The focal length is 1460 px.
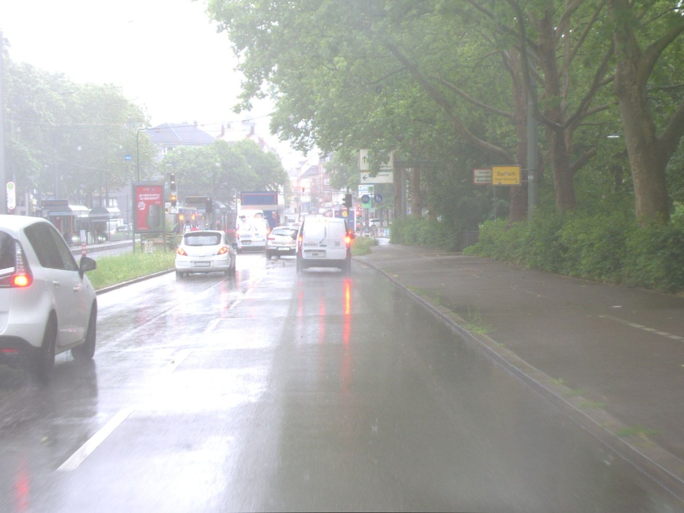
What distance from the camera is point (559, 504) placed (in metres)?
8.26

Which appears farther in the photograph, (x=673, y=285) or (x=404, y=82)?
(x=404, y=82)

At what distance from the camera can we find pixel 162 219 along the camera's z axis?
5798cm

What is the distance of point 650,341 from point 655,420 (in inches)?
270

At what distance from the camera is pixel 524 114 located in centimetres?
5354

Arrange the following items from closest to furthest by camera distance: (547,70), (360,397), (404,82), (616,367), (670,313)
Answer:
(616,367) < (670,313) < (547,70) < (404,82) < (360,397)

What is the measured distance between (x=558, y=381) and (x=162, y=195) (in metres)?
44.9

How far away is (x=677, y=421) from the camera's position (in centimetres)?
1089

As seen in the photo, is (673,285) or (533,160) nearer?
(673,285)

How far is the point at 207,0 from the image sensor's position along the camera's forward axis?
165ft

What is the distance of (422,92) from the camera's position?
58.5 meters

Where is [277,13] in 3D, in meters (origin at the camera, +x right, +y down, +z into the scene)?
(-1.76, -6.59, 39.89)

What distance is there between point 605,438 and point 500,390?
36.0m

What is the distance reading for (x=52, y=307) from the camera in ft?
44.8

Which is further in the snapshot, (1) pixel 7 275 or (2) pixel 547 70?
(2) pixel 547 70

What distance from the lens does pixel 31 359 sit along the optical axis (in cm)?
1338

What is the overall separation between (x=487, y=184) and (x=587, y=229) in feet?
68.4

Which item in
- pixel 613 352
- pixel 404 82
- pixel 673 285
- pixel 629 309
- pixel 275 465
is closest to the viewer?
pixel 275 465

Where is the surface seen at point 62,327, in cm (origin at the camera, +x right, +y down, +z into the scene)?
(-267, 67, 1400)

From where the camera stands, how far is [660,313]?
22462 millimetres

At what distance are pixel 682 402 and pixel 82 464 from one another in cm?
498

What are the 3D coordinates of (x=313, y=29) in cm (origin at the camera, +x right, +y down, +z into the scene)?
(-82, -641, 4166)

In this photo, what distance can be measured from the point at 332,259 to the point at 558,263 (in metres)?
8.56
